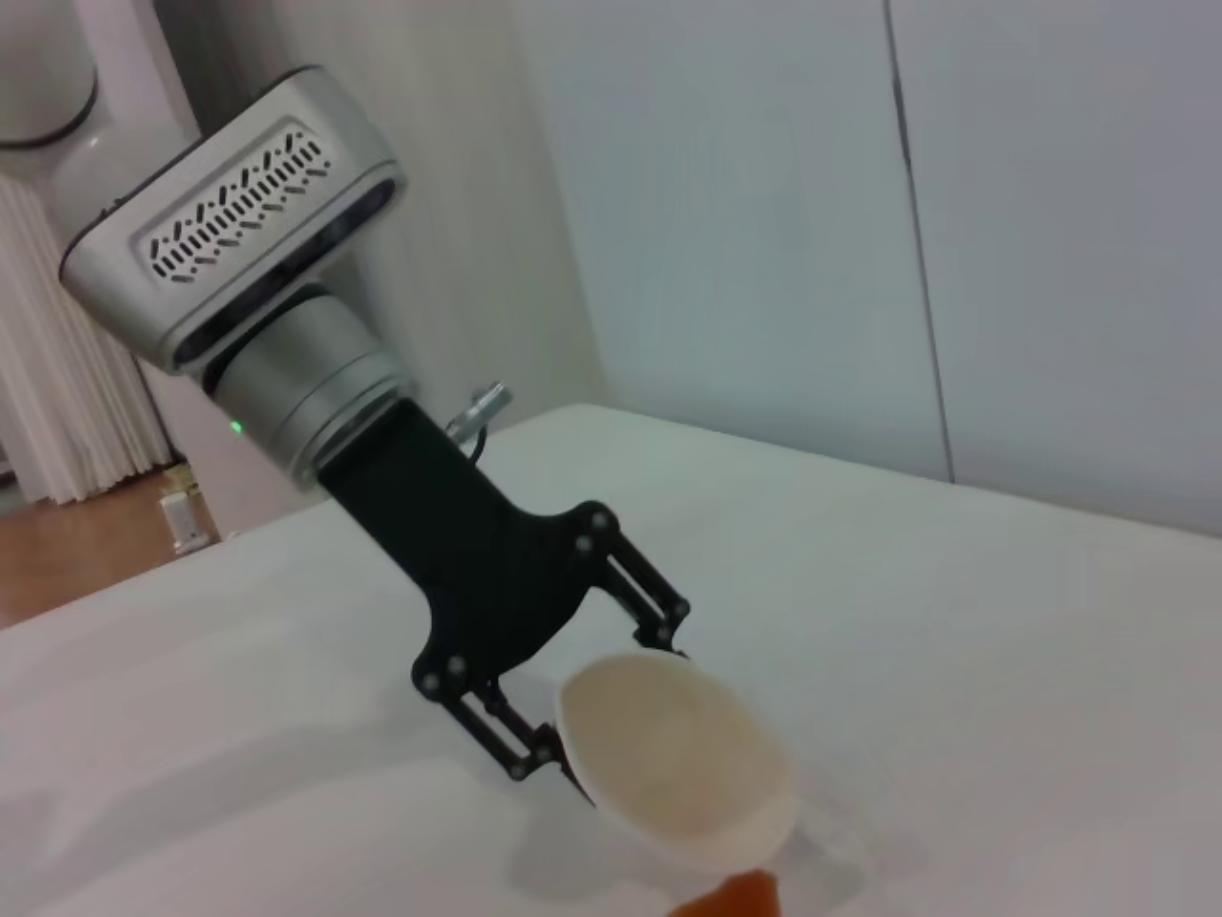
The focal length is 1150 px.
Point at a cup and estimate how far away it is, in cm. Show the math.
Pixel: (678, 755)
Endpoints: (569, 678), (785, 839)
Size in pixels = √((785 − 569)² + (839 − 678)²) = 269 px
Actual size ≈ 8.3 cm
Distance = focal length × actual size / size in pixels = 1150 × 8.3 / 269 = 35.5 cm
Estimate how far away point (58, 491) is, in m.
3.645
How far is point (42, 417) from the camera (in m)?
3.538
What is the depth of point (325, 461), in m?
0.377
